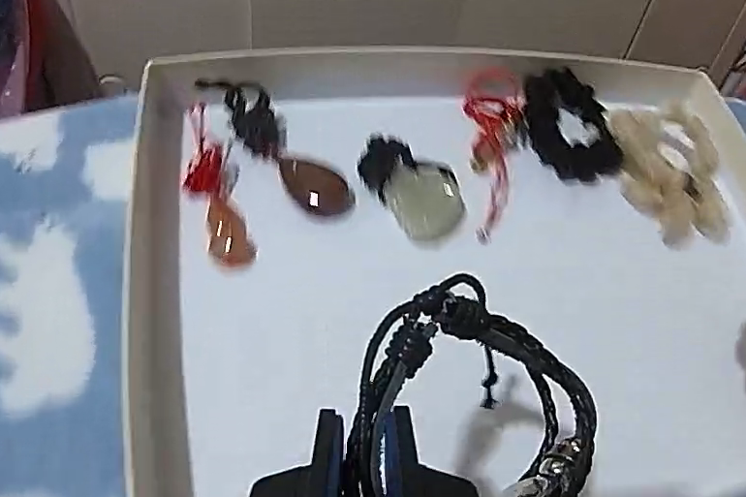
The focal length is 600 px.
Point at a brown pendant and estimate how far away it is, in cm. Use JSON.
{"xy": [311, 185], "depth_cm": 26.5}
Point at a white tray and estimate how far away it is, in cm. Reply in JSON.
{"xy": [235, 359], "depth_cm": 23.1}
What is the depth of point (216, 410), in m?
0.220
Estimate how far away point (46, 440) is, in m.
0.204
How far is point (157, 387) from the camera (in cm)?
21.4
